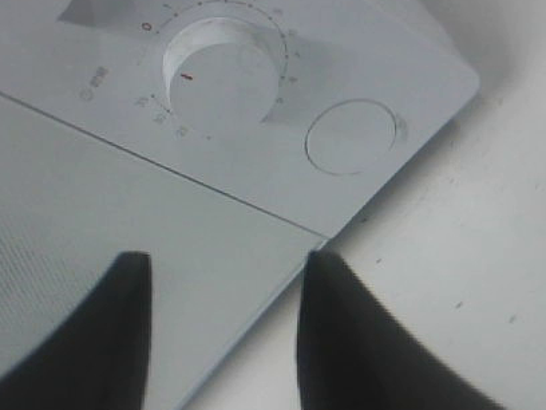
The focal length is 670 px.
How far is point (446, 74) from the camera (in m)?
0.231
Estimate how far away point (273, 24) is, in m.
0.212
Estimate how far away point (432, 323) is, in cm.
23.3
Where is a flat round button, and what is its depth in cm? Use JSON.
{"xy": [352, 135], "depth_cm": 23.9}
